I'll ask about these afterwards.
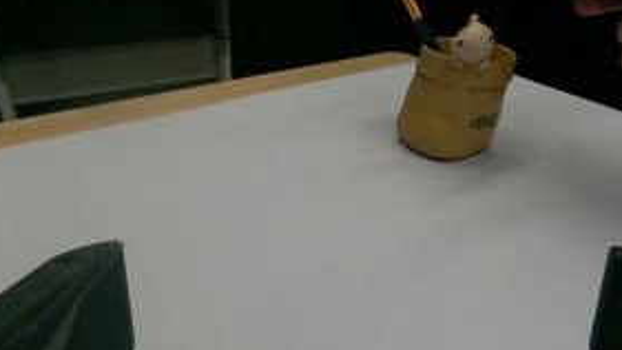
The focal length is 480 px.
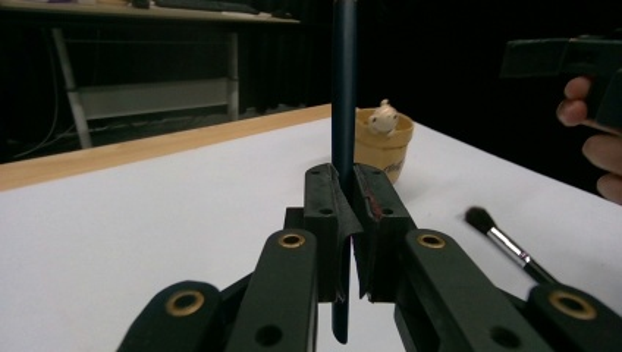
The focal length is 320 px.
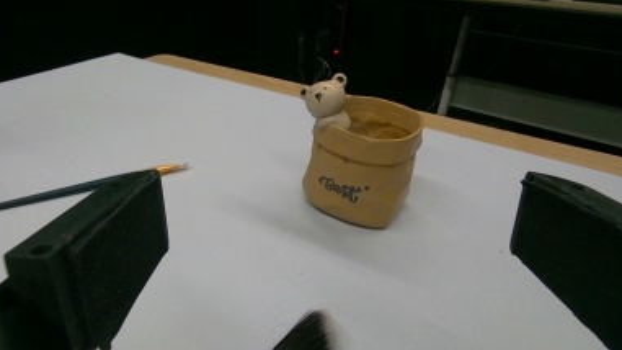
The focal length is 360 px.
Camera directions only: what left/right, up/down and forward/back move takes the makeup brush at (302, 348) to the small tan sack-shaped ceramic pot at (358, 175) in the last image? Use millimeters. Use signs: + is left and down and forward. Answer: (-37, -83, +68)
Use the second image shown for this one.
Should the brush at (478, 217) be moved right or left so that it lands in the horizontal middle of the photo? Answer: left
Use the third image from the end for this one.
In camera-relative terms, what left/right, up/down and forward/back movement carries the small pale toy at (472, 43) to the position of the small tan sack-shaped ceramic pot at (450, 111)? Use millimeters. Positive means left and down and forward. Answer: (+5, +37, +36)
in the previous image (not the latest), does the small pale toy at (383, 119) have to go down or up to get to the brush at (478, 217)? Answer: down
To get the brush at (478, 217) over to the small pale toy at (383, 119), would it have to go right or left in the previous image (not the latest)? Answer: left
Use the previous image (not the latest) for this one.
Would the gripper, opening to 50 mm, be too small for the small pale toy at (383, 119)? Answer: no
